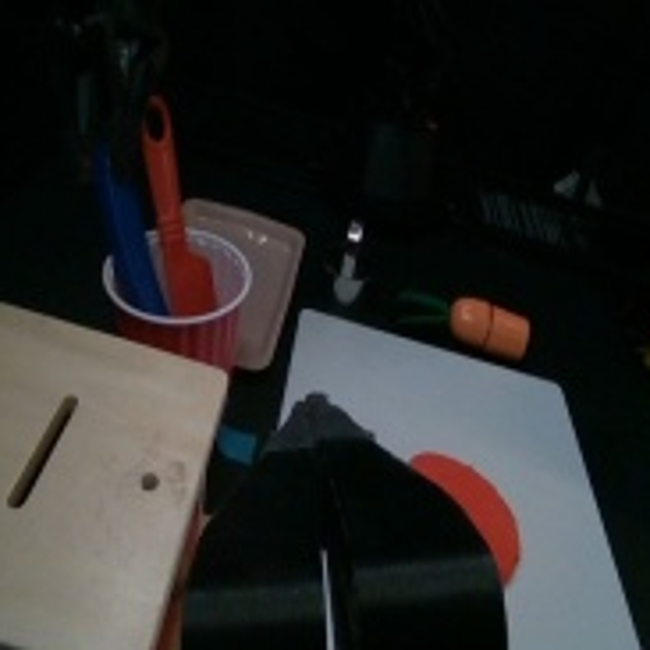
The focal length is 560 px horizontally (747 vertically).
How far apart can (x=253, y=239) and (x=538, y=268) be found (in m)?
0.370

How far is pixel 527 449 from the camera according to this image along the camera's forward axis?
50.6cm

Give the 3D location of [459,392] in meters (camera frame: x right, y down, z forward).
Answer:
(0.128, 0.048, 0.536)

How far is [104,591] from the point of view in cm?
22.8

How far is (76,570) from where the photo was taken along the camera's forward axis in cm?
23.1

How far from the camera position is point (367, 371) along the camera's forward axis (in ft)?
1.719

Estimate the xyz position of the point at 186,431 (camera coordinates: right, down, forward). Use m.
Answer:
(-0.072, 0.042, 0.288)

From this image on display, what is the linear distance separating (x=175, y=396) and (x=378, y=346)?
285 millimetres

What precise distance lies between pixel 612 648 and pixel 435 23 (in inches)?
23.34

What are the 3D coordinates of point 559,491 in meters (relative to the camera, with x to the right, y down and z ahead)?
(0.200, 0.107, 0.479)

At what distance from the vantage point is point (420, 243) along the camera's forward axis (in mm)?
706

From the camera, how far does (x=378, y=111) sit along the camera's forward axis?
2.456ft

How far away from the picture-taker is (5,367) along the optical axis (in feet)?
0.970

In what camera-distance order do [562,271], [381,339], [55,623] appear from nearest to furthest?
[55,623], [381,339], [562,271]

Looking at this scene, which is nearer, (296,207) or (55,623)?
(55,623)

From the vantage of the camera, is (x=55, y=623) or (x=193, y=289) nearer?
(x=55, y=623)

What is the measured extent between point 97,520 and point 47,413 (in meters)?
0.061

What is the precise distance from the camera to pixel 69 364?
306mm

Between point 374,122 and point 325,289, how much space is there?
0.226 metres

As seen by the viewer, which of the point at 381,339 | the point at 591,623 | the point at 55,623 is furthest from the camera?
the point at 381,339

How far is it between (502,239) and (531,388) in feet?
0.742

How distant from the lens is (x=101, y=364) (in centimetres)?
30.9

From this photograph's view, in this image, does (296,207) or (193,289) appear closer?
(193,289)
